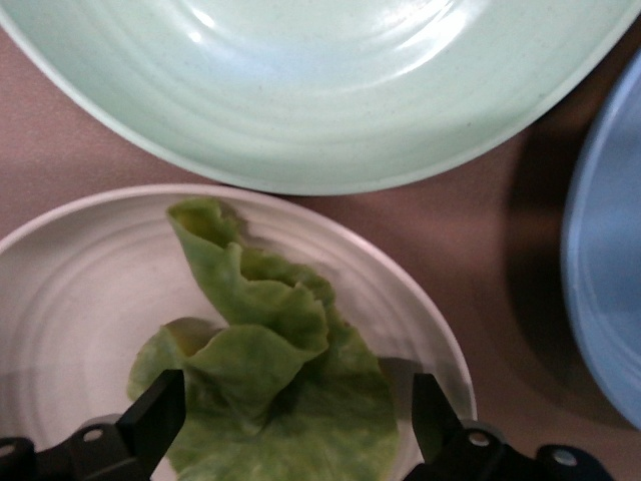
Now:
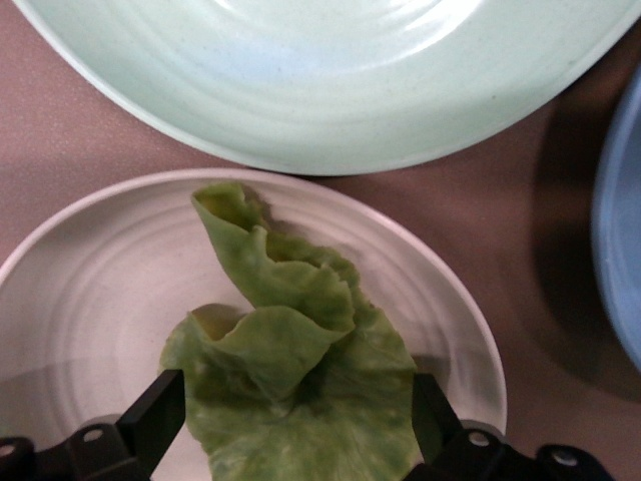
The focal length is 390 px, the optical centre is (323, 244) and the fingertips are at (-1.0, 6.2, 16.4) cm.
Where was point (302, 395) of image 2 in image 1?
[275, 413]
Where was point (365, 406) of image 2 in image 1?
[337, 425]
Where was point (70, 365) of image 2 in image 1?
[35, 377]
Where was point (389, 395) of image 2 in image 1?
[362, 414]
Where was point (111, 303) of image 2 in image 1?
[81, 315]
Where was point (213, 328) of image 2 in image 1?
[186, 343]
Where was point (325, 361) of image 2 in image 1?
[297, 379]
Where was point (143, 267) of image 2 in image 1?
[115, 279]
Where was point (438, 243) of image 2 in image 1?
[413, 263]
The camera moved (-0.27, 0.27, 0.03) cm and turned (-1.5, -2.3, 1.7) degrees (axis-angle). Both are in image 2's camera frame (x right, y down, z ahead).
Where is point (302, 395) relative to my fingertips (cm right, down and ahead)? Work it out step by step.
Same point in image 1: (275, 413)
Lens distortion: small
Corrected for the turn = (275, 413) rotated by (1.5, 2.3, -1.7) degrees = (296, 401)
Disparity in x = 296 - 302 = -6 px, too small to triangulate
Depth ≈ 15.9 cm
Right of the camera = (x - centre x) × depth / focal length = (302 - 323) × 15.9 / 390 = -0.9 cm
Down from the camera = (y - centre y) × depth / focal length = (395 - 244) × 15.9 / 390 = 6.2 cm
From the fingertips = (right, down, depth) - fingertips = (-0.9, 6.2, 15.9) - (-1.0, 6.2, 16.4) = (0.1, 0.0, -0.5) cm
Between the fingers? yes
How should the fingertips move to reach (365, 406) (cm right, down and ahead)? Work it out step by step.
Same point in image 1: (337, 425)
Lens distortion: small
Corrected for the turn = (337, 425) rotated by (1.5, 2.3, -1.7) degrees = (358, 412)
Disparity in x = 358 - 365 = -7 px, too small to triangulate
Depth ≈ 15.9 cm
Right of the camera = (x - centre x) × depth / focal length = (365 - 323) × 15.9 / 390 = 1.7 cm
Down from the camera = (y - centre y) × depth / focal length = (406 - 244) × 15.9 / 390 = 6.6 cm
From the fingertips = (right, down, depth) - fingertips = (1.7, 6.6, 15.9) - (-1.0, 6.2, 16.4) = (2.7, 0.4, -0.5) cm
Between the fingers? maybe
